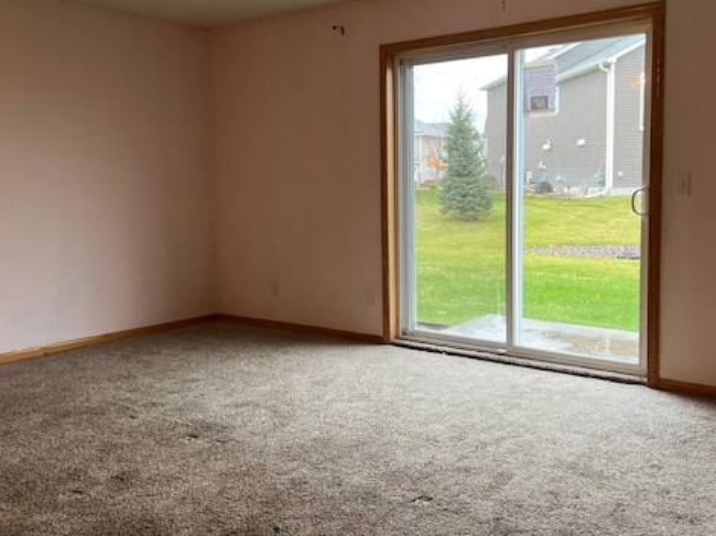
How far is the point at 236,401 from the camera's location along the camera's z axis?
3.73 m

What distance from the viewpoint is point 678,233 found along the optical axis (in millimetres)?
3646

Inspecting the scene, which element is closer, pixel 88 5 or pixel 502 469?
pixel 502 469

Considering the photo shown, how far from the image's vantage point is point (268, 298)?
225 inches

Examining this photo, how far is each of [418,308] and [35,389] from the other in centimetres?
248

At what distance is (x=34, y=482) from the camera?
2808 mm

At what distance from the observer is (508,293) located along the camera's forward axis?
14.6 feet

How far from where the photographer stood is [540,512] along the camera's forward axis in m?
2.40

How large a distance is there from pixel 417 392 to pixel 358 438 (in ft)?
2.36

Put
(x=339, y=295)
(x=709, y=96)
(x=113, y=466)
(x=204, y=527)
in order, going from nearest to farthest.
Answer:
(x=204, y=527) < (x=113, y=466) < (x=709, y=96) < (x=339, y=295)

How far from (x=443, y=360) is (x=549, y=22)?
218 cm

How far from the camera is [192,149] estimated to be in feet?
19.2

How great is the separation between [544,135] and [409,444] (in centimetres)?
218

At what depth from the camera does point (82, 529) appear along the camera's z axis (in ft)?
7.93

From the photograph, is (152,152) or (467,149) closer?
(467,149)

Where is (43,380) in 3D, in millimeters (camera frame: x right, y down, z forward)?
(-1861, 664, 4252)

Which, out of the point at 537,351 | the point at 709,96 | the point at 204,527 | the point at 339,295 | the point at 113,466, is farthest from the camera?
the point at 339,295

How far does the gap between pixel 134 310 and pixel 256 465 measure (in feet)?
9.76

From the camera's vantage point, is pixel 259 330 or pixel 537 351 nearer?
pixel 537 351

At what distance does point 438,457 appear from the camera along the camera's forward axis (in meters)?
2.90

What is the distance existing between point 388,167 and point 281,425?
217cm

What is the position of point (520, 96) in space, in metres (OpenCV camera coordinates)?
(1.03, -1.09, 4.29)

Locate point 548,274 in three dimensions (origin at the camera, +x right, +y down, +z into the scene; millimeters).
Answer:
(1204, 38, 4317)
